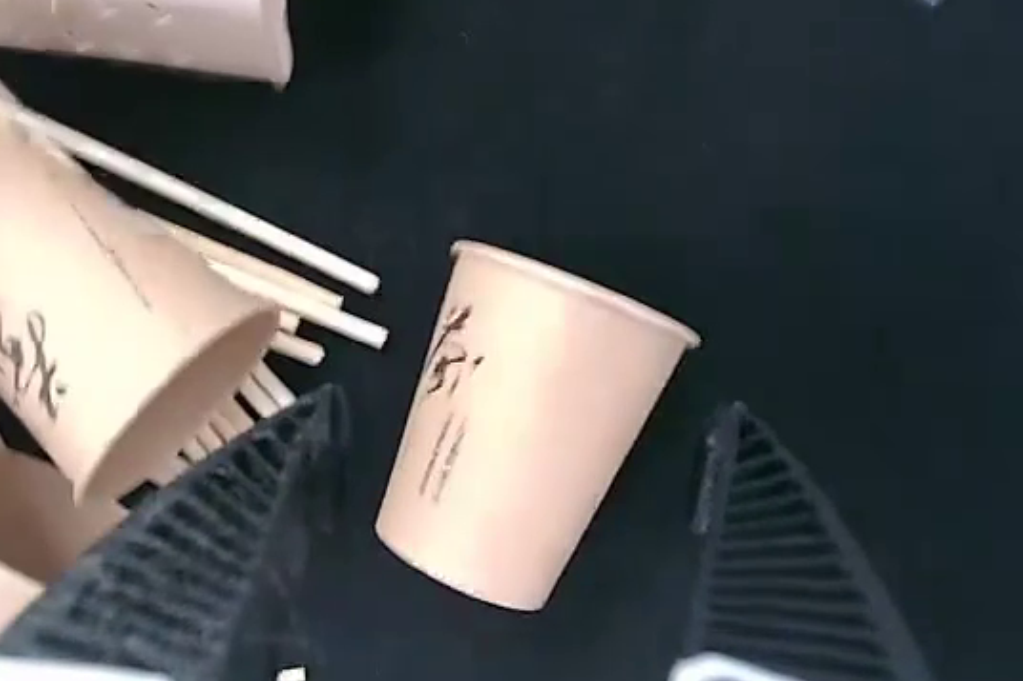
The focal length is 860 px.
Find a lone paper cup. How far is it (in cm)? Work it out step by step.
Location: (537, 470)
Edge pixels: (416, 388), (615, 476)
Apparent span = sqrt((615 - 416)^2 + (476 - 388)^2) = 218 px
True span: about 6.0 cm
Distance from the camera = focal length * true span / apparent span = 860 * 6.0 / 218 = 23.7 cm
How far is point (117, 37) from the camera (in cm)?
25.6
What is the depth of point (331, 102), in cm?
29.1
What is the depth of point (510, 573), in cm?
23.0
